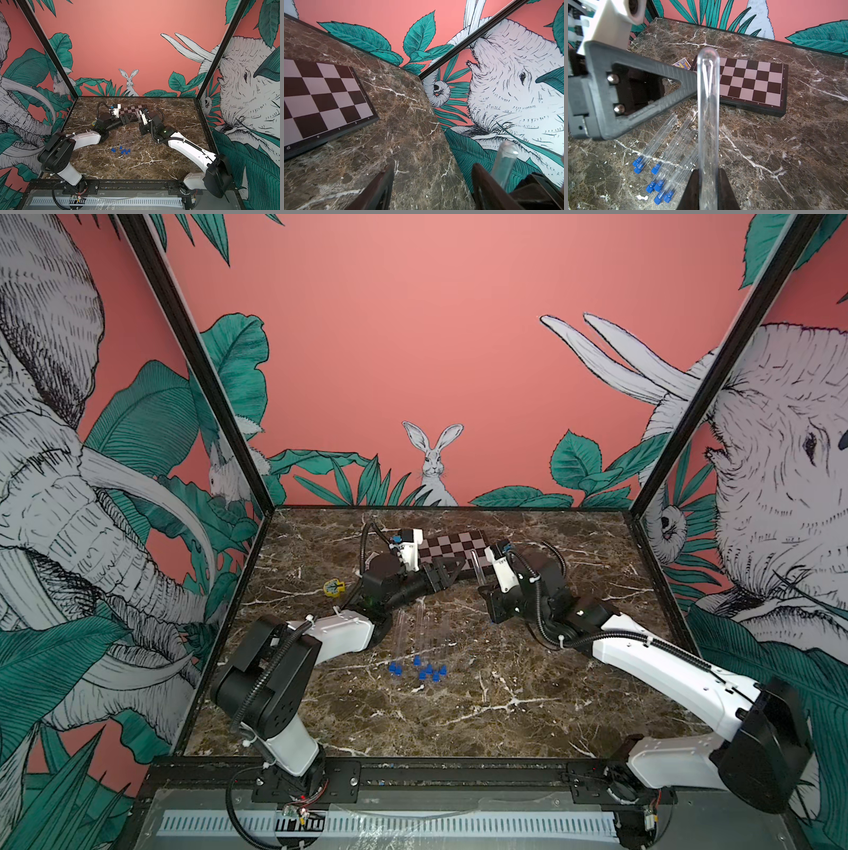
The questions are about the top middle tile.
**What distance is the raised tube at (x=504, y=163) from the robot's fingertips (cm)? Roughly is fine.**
Around 6 centimetres.

